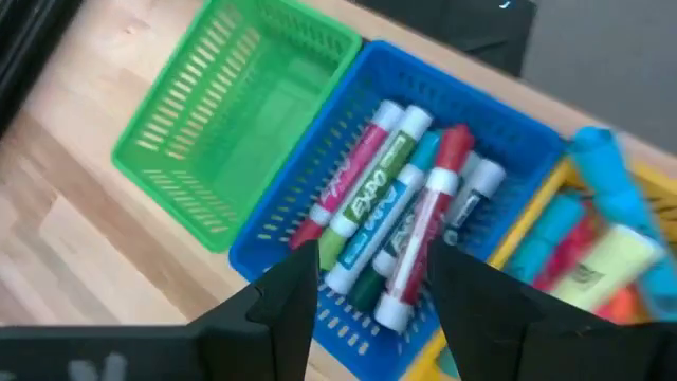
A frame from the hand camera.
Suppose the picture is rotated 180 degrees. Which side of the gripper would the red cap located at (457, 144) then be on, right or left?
Left.
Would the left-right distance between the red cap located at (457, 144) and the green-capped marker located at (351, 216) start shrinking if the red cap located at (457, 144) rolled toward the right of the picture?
No.
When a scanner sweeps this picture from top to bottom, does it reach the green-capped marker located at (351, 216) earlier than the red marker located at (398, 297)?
Yes.
